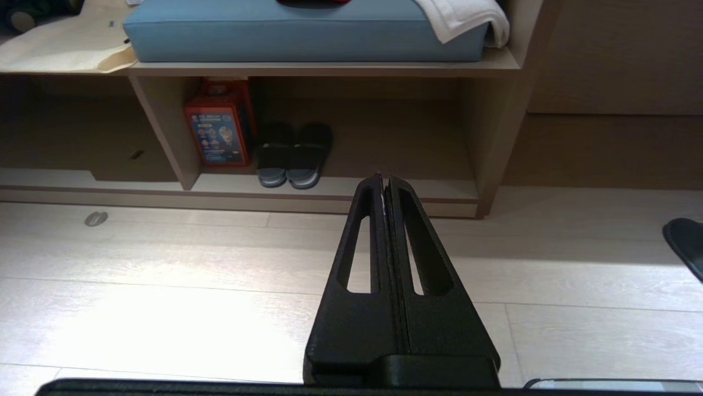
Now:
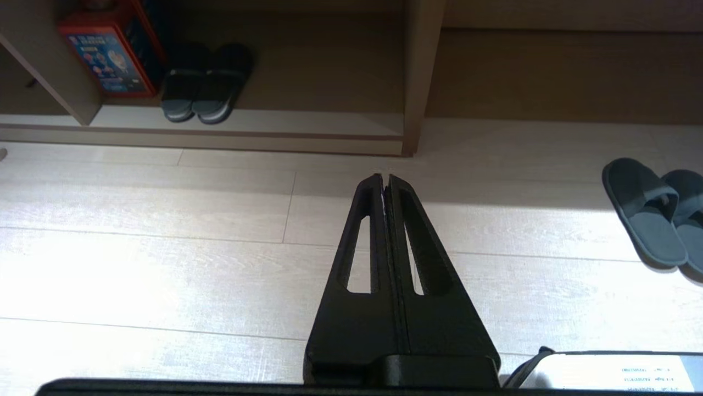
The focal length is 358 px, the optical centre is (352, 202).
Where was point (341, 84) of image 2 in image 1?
[414, 157]
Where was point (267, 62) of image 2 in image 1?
[344, 138]
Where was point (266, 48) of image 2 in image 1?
[341, 128]
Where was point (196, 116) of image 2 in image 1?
[289, 182]
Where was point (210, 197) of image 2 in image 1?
[301, 255]
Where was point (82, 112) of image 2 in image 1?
[185, 179]
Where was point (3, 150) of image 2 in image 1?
[104, 214]
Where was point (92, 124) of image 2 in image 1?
[193, 189]
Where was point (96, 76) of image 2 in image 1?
[202, 148]
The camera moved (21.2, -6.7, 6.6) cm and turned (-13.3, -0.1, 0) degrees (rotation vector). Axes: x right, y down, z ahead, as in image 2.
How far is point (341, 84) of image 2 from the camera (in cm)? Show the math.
Same point in image 1: (414, 157)
Lens distortion: small
Without the rotation = (414, 157) rotated by (13.3, 0.1, 0) degrees = (418, 68)
Parallax in x = 418 − 341 = 77 px
Pixels from centre = 418 − 352 = 66 px
Depth = (focal length × move right − pixels from centre × move ahead) / parallax = (358 × 21.2 − 66 × 6.6) / 77 = (7589.6 − 435.6) / 77 = 7154 / 77 = 92.9 cm
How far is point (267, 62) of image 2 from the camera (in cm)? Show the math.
Same point in image 1: (344, 138)
Lens distortion: small
Without the rotation = (344, 138) rotated by (13.3, 0.1, 0) degrees = (344, 47)
Parallax in x = 344 − 267 = 77 px
Pixels from centre = 344 − 352 = -8 px
Depth = (focal length × move right − pixels from centre × move ahead) / parallax = (358 × 21.2 − (-8) × 6.6) / 77 = (7589.6 − (-52.8)) / 77 = 7642.4 / 77 = 99.3 cm
